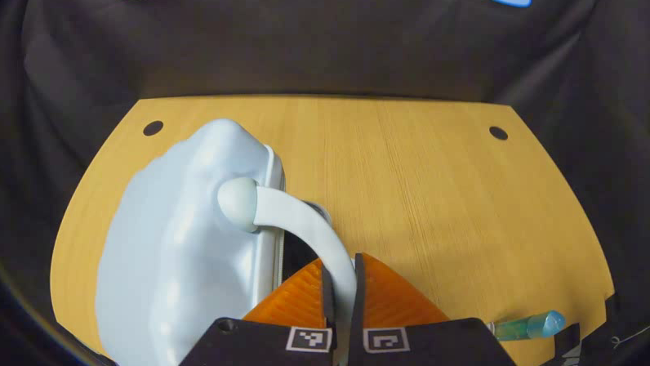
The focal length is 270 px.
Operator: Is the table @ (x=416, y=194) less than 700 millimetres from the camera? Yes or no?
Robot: yes
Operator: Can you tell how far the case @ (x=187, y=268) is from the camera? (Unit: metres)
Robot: 0.118 metres
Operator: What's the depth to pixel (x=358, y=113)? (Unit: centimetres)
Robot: 56.1 centimetres
